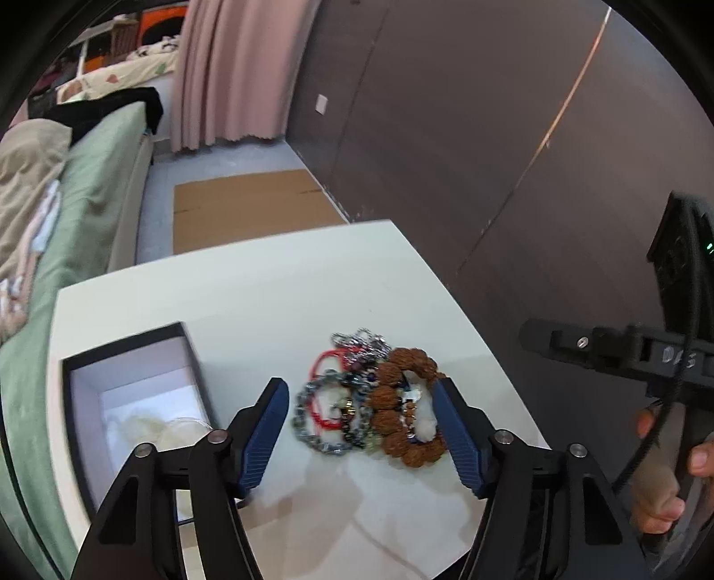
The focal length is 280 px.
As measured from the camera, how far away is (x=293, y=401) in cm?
19.6

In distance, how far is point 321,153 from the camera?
1.136 meters

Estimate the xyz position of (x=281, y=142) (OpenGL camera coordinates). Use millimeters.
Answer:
(-488, 1053, -1439)

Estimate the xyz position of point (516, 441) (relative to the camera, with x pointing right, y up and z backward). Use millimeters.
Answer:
(49, -41, -68)

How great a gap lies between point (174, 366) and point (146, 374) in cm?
2.6

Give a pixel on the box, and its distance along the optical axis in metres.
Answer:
[133,357], 0.136 metres

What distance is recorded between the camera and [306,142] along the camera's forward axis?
123.2 cm

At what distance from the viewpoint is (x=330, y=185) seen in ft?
3.767

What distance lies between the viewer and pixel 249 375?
0.644 feet

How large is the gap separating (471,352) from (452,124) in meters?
0.615

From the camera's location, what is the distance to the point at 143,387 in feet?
0.510

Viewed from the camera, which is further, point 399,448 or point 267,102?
point 267,102

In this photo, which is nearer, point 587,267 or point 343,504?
point 343,504

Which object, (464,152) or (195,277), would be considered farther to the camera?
(464,152)

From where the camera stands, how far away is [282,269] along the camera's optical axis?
10.46 inches

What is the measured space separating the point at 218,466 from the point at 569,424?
28.09 inches

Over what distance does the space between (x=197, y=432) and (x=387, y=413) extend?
136 millimetres

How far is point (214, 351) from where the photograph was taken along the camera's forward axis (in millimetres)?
198
